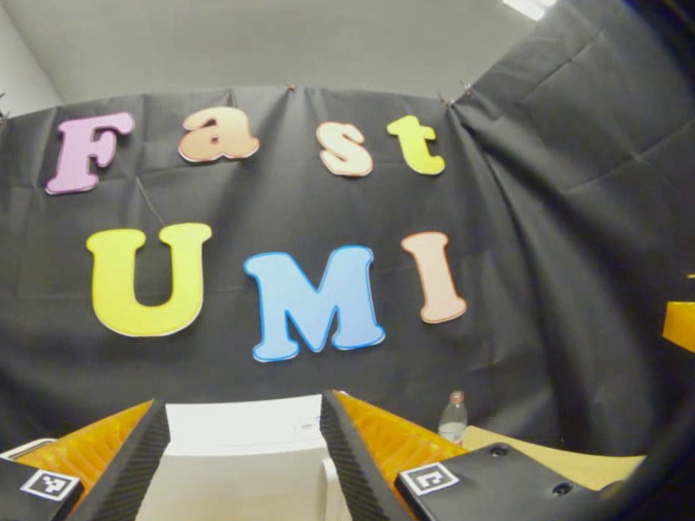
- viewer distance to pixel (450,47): 2.045m
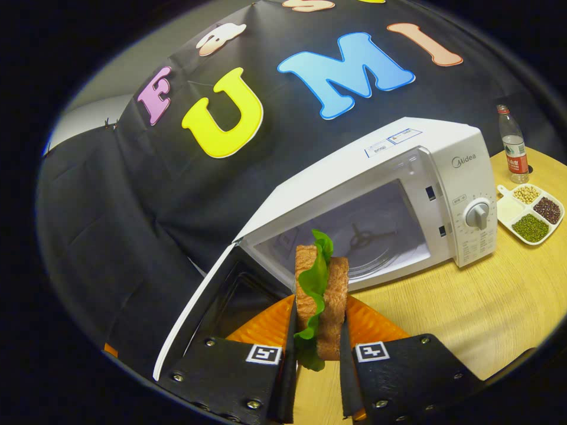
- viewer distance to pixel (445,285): 0.197m
